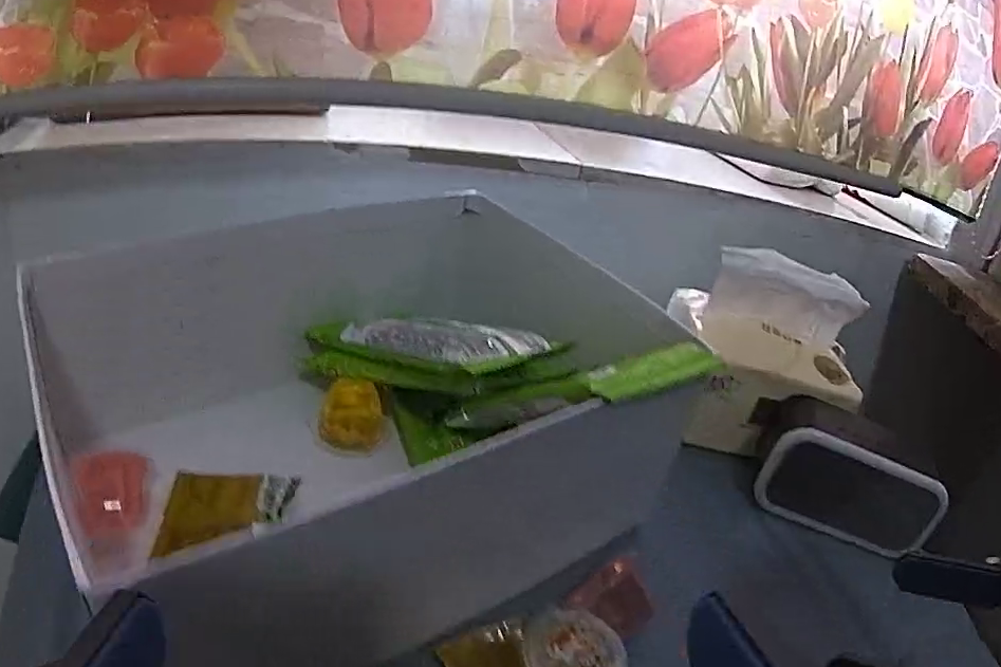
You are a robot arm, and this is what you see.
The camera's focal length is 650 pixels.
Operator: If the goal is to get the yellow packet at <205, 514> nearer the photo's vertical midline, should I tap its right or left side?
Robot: Left
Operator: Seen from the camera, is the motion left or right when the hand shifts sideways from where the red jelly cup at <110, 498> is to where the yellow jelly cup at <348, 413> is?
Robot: Right
